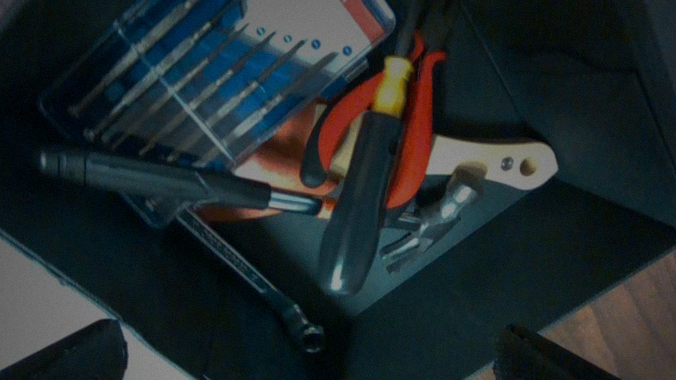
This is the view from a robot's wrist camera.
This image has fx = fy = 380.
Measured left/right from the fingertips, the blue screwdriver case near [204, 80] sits 4.2 centimetres to the left.
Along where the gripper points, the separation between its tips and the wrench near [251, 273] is 9.1 centimetres.
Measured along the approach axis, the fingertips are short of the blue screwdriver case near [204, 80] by 8.6 centimetres.
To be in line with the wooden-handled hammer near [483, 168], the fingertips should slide 8.3 centimetres to the right.
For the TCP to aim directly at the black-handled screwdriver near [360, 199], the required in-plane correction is 2.0 centimetres to the right and 1.1 centimetres up.
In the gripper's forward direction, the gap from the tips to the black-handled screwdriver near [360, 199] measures 6.3 centimetres.
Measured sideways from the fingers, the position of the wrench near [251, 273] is 3.1 centimetres to the left.
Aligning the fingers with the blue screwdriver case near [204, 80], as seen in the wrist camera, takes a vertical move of 5.3 centimetres up.
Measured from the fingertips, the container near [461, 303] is 11.7 centimetres away.
